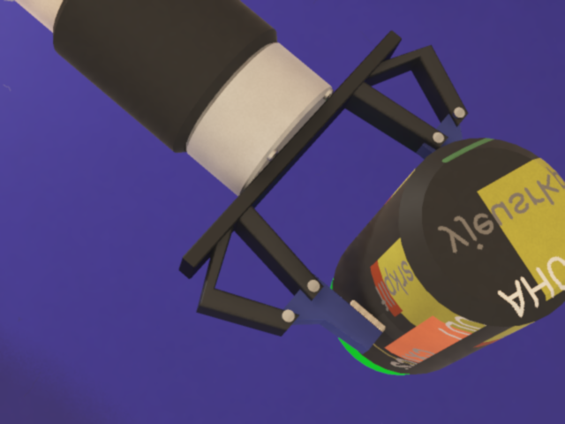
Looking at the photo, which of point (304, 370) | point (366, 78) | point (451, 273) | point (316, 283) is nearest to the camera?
point (451, 273)

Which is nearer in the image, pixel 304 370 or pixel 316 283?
pixel 316 283

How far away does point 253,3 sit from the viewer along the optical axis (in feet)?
2.537

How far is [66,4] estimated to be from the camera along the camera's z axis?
0.369m

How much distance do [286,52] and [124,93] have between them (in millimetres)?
64

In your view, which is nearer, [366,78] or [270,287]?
[366,78]

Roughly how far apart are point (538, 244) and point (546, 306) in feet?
0.068

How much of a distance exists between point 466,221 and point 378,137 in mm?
437

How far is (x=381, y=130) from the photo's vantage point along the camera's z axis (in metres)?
0.406

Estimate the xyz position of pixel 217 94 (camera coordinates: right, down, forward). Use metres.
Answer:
(-0.024, -0.043, 0.366)

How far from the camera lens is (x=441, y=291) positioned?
0.321 metres

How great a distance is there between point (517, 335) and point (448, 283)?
0.442 m

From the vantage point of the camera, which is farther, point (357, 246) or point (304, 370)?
point (304, 370)

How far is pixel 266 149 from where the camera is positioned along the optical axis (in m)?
0.364

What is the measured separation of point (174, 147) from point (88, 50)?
0.048m

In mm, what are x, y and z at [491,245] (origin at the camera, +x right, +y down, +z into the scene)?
(68, 11, 325)

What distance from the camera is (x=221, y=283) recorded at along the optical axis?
744mm

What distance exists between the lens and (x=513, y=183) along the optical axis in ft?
1.096

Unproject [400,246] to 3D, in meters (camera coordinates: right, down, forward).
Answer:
(0.039, 0.012, 0.328)

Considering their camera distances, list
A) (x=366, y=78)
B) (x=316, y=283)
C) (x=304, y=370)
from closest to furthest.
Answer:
(x=316, y=283)
(x=366, y=78)
(x=304, y=370)

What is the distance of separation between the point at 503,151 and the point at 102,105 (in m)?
0.480

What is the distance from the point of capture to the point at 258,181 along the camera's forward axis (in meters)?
0.374

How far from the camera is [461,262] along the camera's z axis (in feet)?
1.054
